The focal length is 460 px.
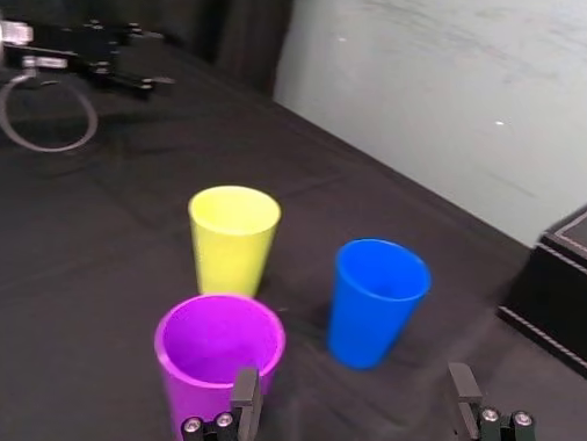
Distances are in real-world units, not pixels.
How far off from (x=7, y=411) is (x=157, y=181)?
286mm

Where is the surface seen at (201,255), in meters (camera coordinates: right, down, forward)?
(-0.068, 0.027, 0.345)

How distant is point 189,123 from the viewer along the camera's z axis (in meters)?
0.66

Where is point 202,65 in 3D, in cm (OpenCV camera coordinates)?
(-17.1, -29.3, 88.6)

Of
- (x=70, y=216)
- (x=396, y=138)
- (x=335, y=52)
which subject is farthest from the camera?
(x=335, y=52)

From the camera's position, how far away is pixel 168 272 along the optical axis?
0.40 metres

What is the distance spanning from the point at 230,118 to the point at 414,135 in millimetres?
399

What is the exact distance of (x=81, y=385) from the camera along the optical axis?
0.964 ft

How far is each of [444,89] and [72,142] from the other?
621 mm

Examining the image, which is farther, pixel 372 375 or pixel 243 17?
pixel 243 17

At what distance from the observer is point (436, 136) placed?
2.850 ft

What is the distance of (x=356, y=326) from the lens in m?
0.30

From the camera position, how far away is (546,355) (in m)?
0.37

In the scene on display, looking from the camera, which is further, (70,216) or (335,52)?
(335,52)

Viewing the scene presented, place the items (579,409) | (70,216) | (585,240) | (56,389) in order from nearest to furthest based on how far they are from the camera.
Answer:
(56,389) < (579,409) < (585,240) < (70,216)

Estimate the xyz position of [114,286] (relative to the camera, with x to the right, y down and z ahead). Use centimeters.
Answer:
(-14.2, 5.2, 37.1)

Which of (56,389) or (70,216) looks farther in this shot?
(70,216)

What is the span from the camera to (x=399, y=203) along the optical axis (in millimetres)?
557

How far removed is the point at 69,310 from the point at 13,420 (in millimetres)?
89

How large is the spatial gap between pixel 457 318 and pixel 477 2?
59.0 cm

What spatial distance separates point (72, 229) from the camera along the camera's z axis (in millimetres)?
424

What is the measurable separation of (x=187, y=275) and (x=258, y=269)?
76 millimetres

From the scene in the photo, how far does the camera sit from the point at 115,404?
28.6cm
